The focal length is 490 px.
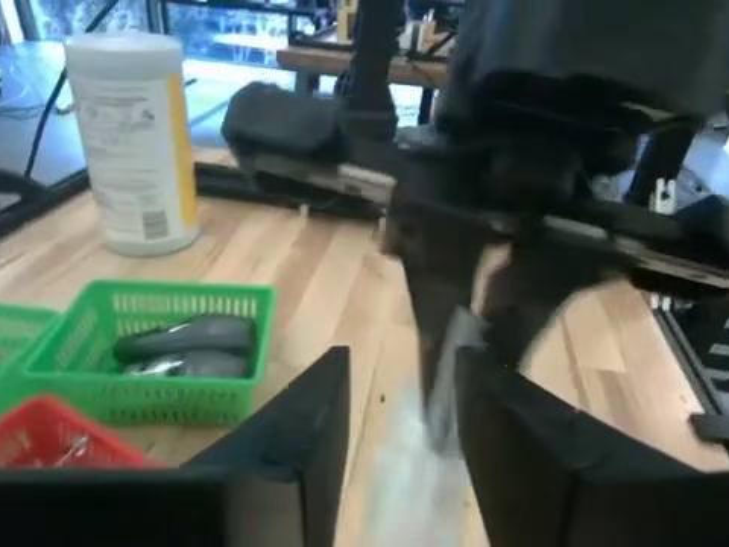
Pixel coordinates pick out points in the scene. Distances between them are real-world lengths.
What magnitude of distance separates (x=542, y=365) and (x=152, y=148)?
1.413ft

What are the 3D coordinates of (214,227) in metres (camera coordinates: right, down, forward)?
(-0.186, -0.058, 0.613)

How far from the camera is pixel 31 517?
0.034 m

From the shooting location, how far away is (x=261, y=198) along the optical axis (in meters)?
0.677

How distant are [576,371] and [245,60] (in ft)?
15.058

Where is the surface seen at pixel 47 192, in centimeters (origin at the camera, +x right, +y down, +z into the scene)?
(-39.8, -10.2, 61.5)

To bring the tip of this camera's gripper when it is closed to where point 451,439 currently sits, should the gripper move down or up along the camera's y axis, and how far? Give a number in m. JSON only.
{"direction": "down", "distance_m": 0.033}

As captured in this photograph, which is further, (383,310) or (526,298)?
(383,310)

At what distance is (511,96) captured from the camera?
13.4cm

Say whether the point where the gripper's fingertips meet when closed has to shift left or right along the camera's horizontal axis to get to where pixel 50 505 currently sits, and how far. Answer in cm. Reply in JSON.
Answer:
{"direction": "left", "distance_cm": 3.2}

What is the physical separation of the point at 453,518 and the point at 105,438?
213mm

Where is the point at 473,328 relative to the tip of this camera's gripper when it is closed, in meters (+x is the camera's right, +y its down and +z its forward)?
(0.024, -0.002, 0.047)

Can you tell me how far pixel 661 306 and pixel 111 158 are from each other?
600mm

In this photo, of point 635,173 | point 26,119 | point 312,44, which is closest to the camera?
point 635,173

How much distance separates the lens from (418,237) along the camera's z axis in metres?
0.153

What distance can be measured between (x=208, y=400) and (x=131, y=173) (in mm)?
284

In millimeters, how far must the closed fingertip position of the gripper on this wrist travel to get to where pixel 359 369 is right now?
314

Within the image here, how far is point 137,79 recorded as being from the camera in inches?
18.10

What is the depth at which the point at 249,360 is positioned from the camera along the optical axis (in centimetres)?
37.1

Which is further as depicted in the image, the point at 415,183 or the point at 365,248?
the point at 365,248

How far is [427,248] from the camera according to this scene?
153 millimetres

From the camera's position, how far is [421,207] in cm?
15.0

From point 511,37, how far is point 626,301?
0.503 m

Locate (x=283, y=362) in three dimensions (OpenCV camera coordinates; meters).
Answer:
(-0.069, 0.075, 0.418)

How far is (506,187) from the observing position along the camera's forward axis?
150 millimetres

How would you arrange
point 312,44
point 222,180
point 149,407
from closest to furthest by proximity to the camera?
1. point 149,407
2. point 222,180
3. point 312,44

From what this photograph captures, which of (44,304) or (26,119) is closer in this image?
(44,304)
